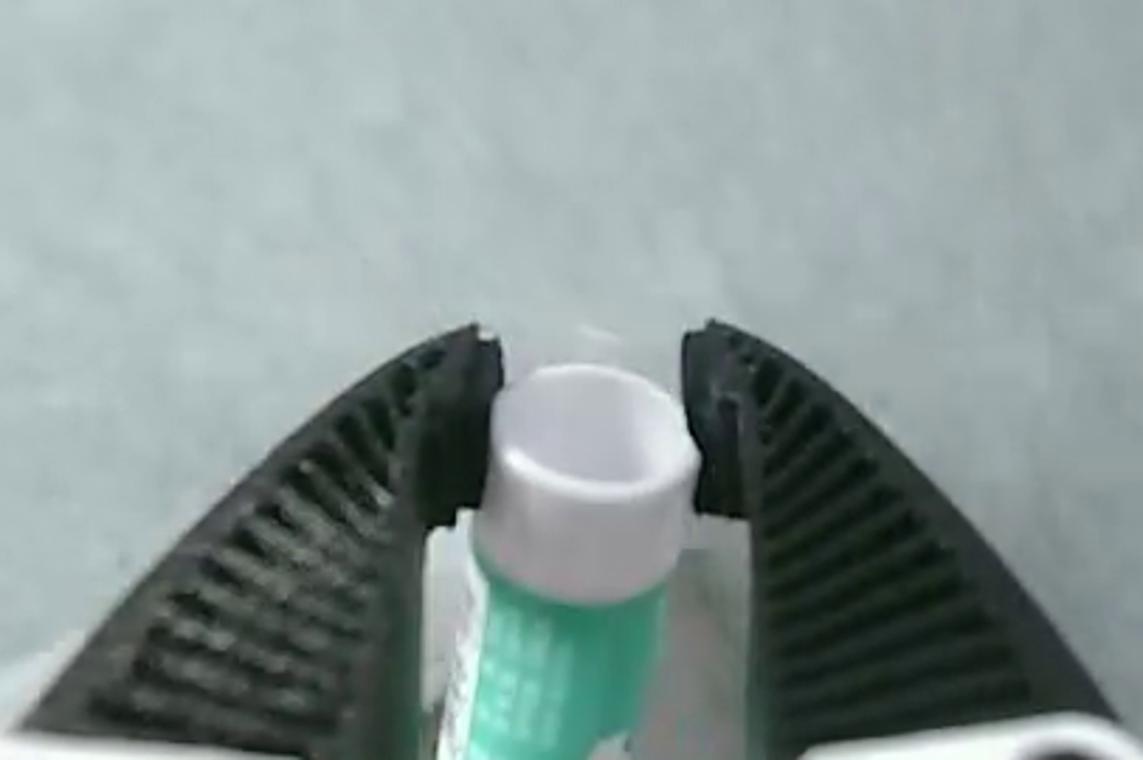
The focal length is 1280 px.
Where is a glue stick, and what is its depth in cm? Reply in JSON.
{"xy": [578, 533], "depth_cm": 12.1}
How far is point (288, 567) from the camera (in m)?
0.097
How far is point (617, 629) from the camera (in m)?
0.128
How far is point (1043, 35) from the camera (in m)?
0.354
